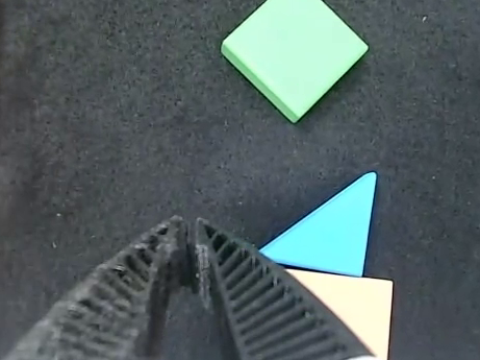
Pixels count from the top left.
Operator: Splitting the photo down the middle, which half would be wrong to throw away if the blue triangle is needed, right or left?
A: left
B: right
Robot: B
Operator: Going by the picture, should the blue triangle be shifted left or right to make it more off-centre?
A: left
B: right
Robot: B
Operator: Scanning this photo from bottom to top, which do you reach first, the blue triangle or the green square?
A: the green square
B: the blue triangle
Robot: B
